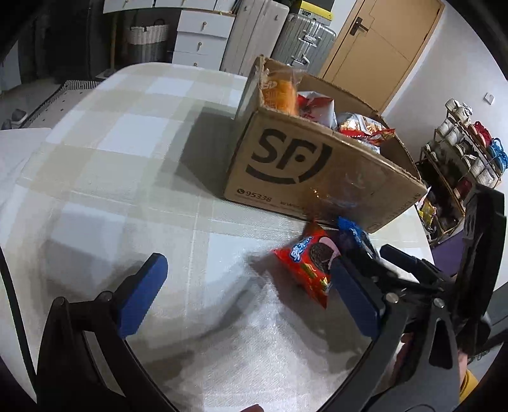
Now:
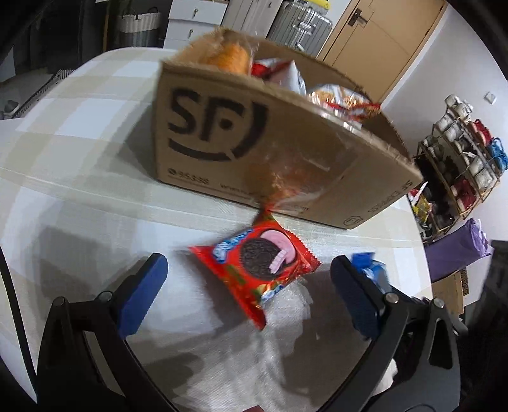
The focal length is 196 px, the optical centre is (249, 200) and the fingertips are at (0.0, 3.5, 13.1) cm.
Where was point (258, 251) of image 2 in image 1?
[320, 252]
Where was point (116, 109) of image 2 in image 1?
[161, 127]
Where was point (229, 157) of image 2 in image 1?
[295, 181]
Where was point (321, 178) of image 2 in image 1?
[357, 196]
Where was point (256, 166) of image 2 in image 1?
[312, 187]
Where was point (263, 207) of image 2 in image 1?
[310, 218]
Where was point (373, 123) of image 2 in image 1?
[388, 145]
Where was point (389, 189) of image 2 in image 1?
[402, 200]
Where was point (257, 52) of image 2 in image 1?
[299, 85]
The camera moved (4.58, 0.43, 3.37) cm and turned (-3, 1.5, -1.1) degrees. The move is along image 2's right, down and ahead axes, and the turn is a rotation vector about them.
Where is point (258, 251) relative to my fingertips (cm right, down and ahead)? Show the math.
Same point in image 1: (320, 252)
Lens distortion: too large to triangulate
Depth ≈ 12.4 cm
Right of the camera = (x - centre x) * depth / focal length = (258 - 249) * 12.4 / 196 = 0.6 cm
Down from the camera = (y - centre y) * depth / focal length = (251 - 200) * 12.4 / 196 = 3.2 cm
Offset = (right, down, depth) - fingertips = (0.6, 3.2, 12.4) - (0.0, 3.5, 13.1) = (0.6, -0.3, -0.7) cm
Would closing now pinch that exact spot? yes
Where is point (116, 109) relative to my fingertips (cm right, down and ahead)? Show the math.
Same point in image 1: (161, 127)
Lens distortion: too large to triangulate
Depth ≈ 17.7 cm
Right of the camera ≈ -16.1 cm
Down from the camera ≈ -11.1 cm
Offset = (right, down, depth) - fingertips = (-16.1, -11.1, 17.7) - (0.0, 3.5, 13.1) = (-16.1, -14.6, 4.6) cm
Would closing now pinch that exact spot? no
